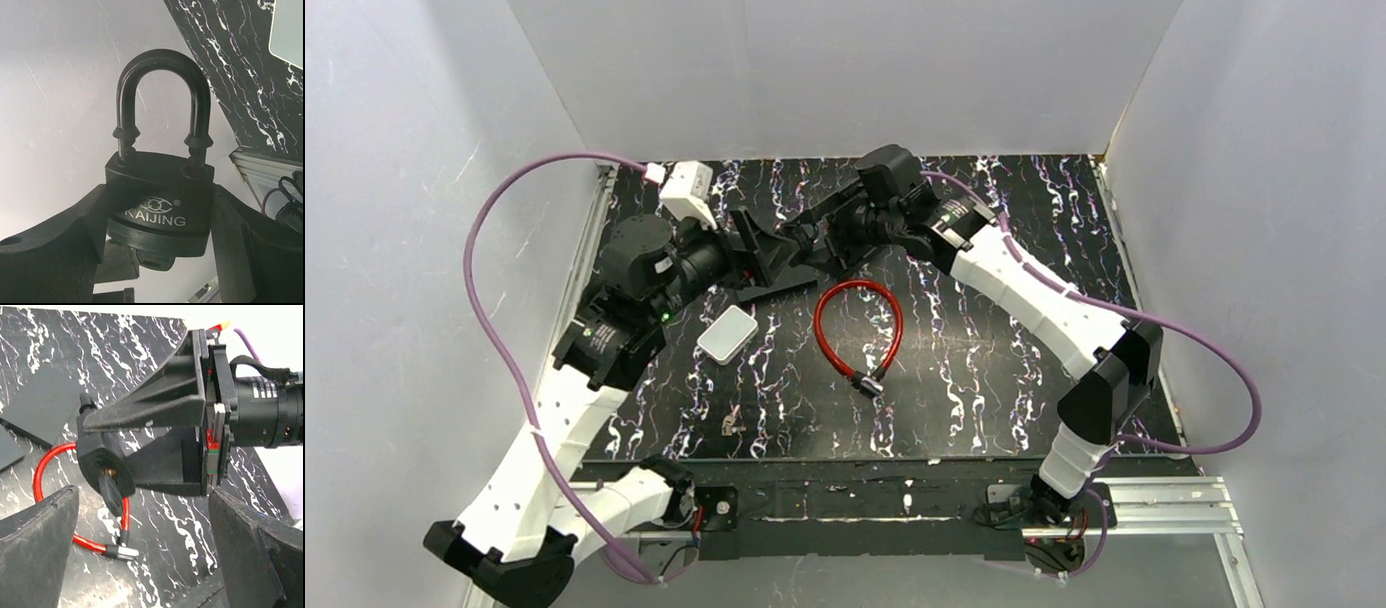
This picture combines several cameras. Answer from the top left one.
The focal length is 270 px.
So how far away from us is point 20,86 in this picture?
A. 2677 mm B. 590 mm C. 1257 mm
B

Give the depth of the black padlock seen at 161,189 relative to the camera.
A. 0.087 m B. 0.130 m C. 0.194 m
B

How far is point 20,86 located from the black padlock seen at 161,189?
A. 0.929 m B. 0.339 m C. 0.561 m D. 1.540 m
C

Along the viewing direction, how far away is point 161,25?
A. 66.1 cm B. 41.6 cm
A

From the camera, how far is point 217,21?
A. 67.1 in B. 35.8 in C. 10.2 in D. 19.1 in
D

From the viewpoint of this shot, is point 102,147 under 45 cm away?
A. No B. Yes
A

